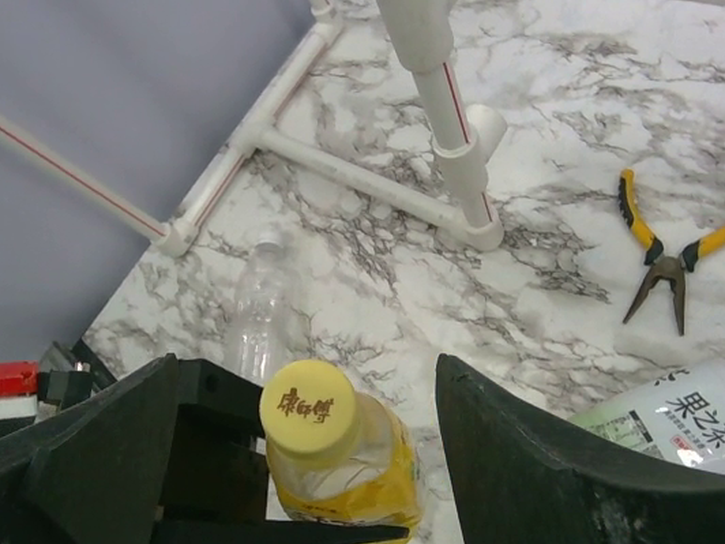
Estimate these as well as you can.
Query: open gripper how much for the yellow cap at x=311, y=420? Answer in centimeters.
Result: around 2.9 cm
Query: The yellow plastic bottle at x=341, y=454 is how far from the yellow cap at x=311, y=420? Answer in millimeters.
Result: around 18 mm
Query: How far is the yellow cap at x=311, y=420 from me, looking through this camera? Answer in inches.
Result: around 6.2 in
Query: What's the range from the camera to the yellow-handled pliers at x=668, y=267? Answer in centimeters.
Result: around 45.3 cm
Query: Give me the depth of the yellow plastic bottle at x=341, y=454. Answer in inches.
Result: around 6.6 in
